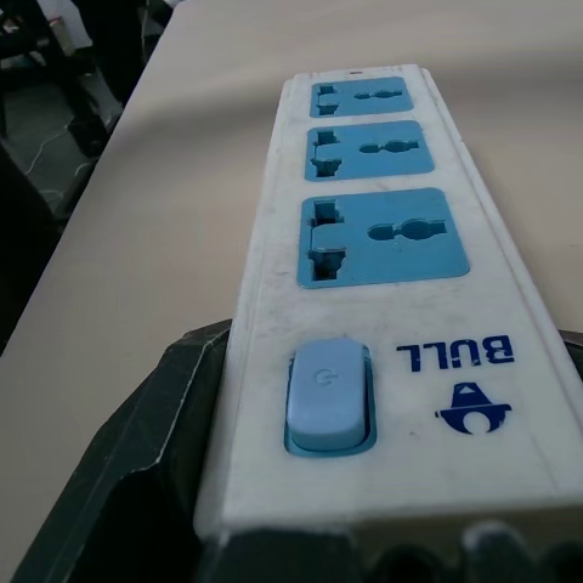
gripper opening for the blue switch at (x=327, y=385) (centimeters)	1.1
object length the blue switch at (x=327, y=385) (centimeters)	1.6
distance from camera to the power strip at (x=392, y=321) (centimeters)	7.8
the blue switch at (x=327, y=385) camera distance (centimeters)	6.6
